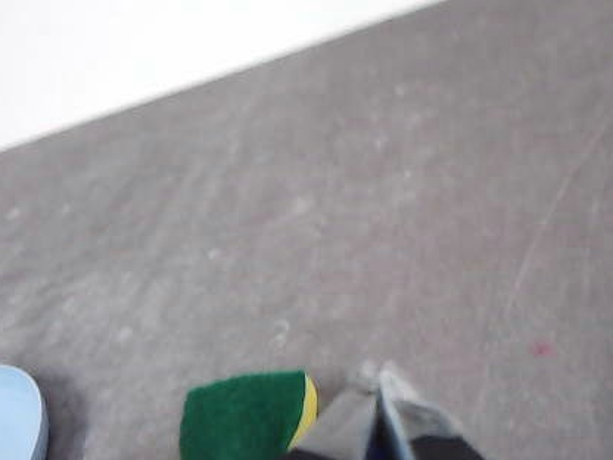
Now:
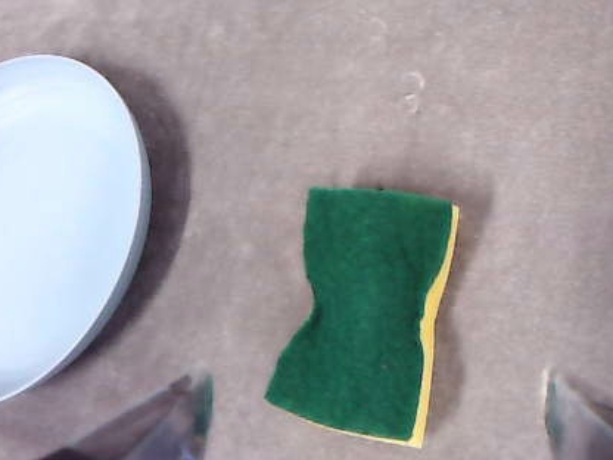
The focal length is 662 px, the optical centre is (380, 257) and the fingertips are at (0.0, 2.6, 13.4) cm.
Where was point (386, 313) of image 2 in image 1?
out of view
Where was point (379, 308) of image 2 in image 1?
out of view
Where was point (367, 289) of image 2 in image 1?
[233, 448]
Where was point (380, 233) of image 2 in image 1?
[245, 403]
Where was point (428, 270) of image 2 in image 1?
[287, 423]
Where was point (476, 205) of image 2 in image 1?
[333, 393]
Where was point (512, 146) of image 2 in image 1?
[357, 349]
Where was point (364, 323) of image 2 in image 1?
out of view
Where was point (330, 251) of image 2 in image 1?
[202, 430]
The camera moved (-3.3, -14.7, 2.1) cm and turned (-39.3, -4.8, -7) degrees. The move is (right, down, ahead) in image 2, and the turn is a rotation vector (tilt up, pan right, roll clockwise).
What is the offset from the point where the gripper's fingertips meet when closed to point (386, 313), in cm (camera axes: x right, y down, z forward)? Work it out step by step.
In image 1: out of view, so can't triangulate
Depth by eye: about 26.8 cm
Right of the camera = (x - centre x) * depth / focal length = (386 - 380) * 26.8 / 662 = 0.2 cm
Down from the camera = (y - centre y) * depth / focal length = (313 - 257) * 26.8 / 662 = 2.3 cm
From the fingertips = (right, down, depth) - fingertips = (0.2, 2.3, 26.8) - (0.0, 2.6, 13.4) = (0.2, -0.3, 13.4) cm
Between the fingers? no
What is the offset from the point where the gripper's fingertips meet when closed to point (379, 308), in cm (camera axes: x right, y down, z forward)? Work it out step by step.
In image 1: out of view, so can't triangulate
Depth by eye: about 26.9 cm
Right of the camera = (x - centre x) * depth / focal length = (379 - 380) * 26.9 / 662 = 0.0 cm
Down from the camera = (y - centre y) * depth / focal length = (308 - 257) * 26.9 / 662 = 2.1 cm
From the fingertips = (right, down, depth) - fingertips = (0.0, 2.1, 26.9) - (0.0, 2.6, 13.4) = (0.0, -0.5, 13.5) cm
Between the fingers? no
